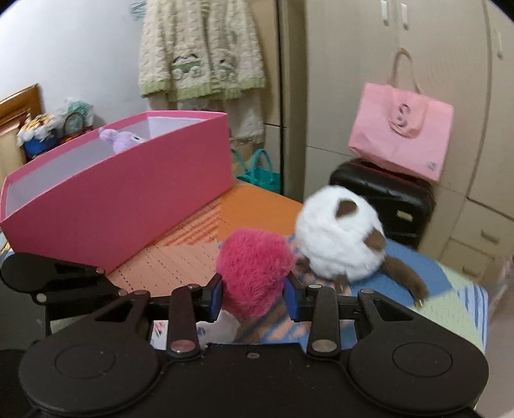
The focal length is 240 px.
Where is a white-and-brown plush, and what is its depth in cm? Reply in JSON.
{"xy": [340, 232], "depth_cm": 17.2}
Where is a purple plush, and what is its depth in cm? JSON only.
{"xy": [122, 141], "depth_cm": 26.8}
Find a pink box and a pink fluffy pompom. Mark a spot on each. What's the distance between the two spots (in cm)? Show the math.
Pink box: at (86, 204), depth ≈ 17.4 cm
Pink fluffy pompom: at (254, 261), depth ≈ 13.3 cm
Offset across the image ≈ 15.2 cm
Depth offset = 17.4 − 13.3 = 4.1 cm
Total distance = √(offset across the image² + depth offset²) = √(15.2² + 4.1²) = 15.7 cm
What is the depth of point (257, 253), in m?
0.135
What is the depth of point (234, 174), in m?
1.137
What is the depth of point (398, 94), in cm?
57.8
